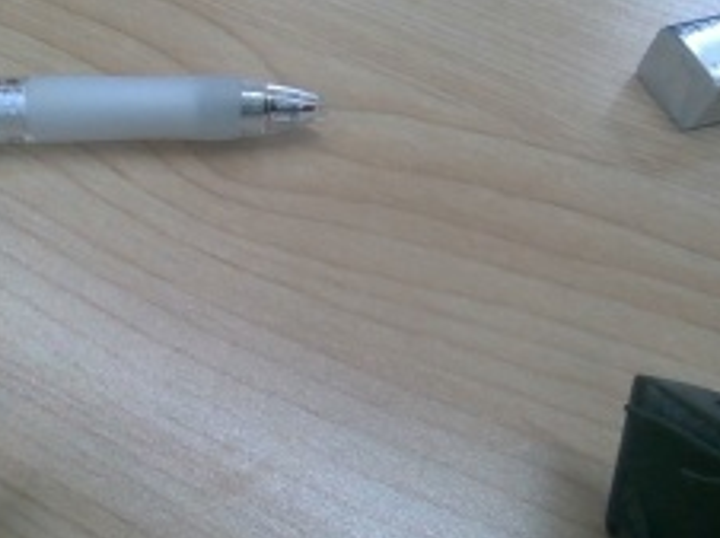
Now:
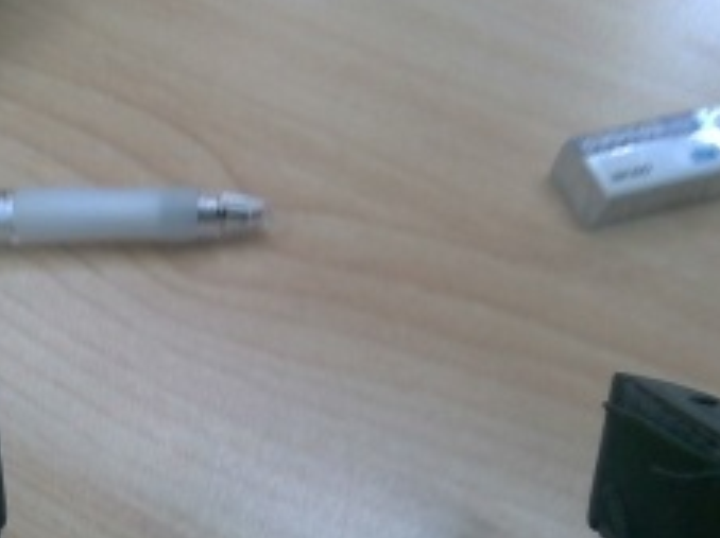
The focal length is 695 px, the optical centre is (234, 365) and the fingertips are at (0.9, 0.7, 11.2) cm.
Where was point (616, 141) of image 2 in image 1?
out of view
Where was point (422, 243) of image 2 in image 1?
[496, 145]
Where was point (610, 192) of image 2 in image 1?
[716, 84]
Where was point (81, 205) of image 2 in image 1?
[105, 96]
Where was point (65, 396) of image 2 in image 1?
[88, 309]
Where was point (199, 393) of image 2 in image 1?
[247, 307]
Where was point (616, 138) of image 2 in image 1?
out of view
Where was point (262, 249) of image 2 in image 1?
[312, 151]
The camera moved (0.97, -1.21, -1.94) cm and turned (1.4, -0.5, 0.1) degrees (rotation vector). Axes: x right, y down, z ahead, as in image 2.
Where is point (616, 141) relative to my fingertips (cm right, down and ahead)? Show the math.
Match in image 1: out of view, so can't triangulate
Estimated depth ≈ 14.8 cm
Right of the camera = (x − centre x) × depth ÷ focal length = (616 − 234) × 14.8 ÷ 695 = 8.1 cm
Down from the camera = (y − centre y) × depth ÷ focal length = (141 − 365) × 14.8 ÷ 695 = -4.8 cm
Offset = (right, down, depth) − fingertips = (8.1, -4.8, 14.8) − (0.9, 0.7, 11.2) = (7.2, -5.5, 3.6) cm
Between the fingers? no
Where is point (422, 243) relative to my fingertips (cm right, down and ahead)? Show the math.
Match in image 1: (496, 145)
Lens distortion: small
With the camera's turn undone = (496, 145) rotated by (-1.4, 0.5, -0.1) degrees = (501, 162)
Shift in y = 162 − 243 = -81 px
Pixels from centre = 162 − 365 = -203 px
Depth = (focal length × move down − pixels from centre × move ahead) ÷ shift = (695 × (-1.21) − (-203) × (-1.94)) ÷ (-81) = (-840.95 − 393.82) ÷ (-81) = -1234.77 ÷ (-81) = 15.2 cm
Right of the camera = (x − centre x) × depth ÷ focal length = (422 − 234) × 15.2 ÷ 695 = 4.1 cm
Down from the camera = (y − centre y) × depth ÷ focal length = (243 − 365) × 15.2 ÷ 695 = -2.7 cm
Offset = (right, down, depth) − fingertips = (4.1, -2.7, 15.2) − (0.9, 0.7, 11.2) = (3.2, -3.4, 4.0) cm
Between the fingers? no
